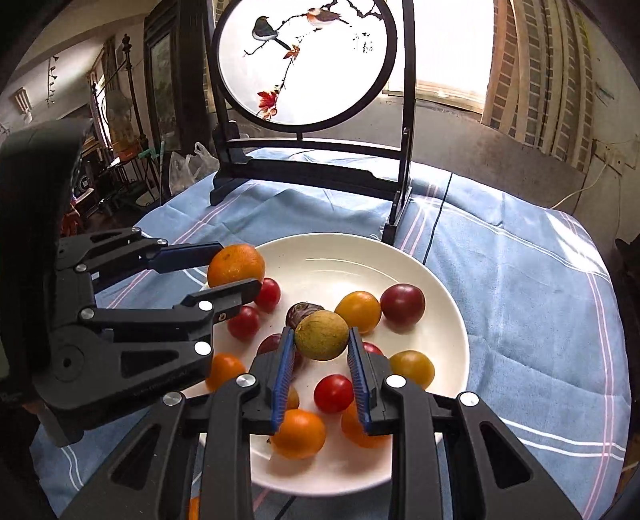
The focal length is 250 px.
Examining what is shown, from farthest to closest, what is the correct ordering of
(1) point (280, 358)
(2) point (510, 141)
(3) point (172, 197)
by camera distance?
1. (3) point (172, 197)
2. (2) point (510, 141)
3. (1) point (280, 358)

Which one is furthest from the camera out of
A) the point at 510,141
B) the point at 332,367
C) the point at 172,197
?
the point at 172,197

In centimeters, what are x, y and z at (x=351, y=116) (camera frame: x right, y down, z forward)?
(4.2, -22.0, 29.5)

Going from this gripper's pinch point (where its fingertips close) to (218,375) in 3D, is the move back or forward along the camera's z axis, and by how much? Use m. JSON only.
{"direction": "forward", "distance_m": 0.033}

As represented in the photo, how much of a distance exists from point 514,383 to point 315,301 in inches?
8.81

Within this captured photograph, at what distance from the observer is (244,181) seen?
0.489m

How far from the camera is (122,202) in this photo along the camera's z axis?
2139 millimetres

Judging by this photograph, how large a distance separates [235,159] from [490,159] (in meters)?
0.898

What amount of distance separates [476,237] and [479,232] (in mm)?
18

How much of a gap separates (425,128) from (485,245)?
0.735 meters

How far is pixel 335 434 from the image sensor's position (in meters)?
0.156

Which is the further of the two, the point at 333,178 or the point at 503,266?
the point at 333,178

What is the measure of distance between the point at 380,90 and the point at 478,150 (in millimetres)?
741

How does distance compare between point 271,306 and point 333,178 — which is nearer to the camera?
point 271,306

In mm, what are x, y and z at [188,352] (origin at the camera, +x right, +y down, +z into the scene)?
(-54, 32, 86)

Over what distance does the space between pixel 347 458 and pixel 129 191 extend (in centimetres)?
330.0

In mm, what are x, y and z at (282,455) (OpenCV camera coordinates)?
(-26, 124, 132)

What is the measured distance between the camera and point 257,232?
353mm

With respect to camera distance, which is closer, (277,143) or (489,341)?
(489,341)

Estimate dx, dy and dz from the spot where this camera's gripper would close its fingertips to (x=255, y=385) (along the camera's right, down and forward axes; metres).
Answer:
(-0.023, 0.001, -0.056)

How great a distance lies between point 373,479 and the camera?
0.111 metres

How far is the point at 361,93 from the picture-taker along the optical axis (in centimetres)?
26.8

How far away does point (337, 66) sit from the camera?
0.815 feet

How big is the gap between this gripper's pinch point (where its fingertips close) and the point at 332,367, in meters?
0.082

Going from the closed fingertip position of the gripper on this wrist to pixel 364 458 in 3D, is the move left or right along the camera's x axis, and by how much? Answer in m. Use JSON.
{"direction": "right", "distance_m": 0.029}

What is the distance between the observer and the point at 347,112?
0.292 m

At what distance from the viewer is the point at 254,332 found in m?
0.210
